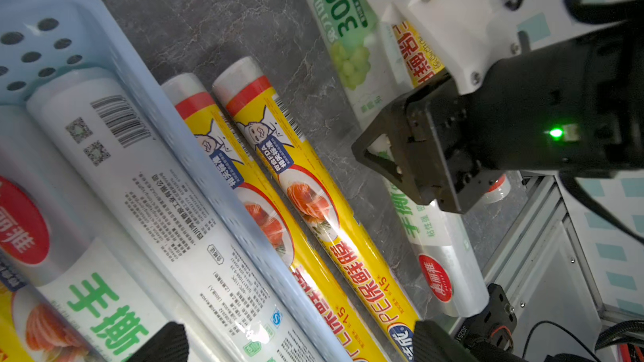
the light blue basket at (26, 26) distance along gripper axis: 0.065 meters
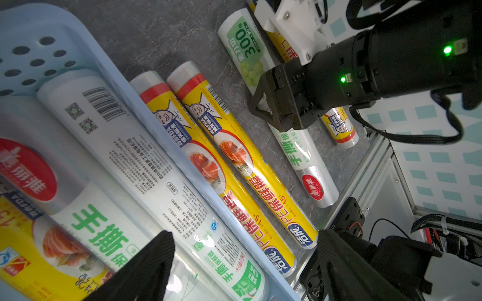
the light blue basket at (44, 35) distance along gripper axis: 0.062 meters
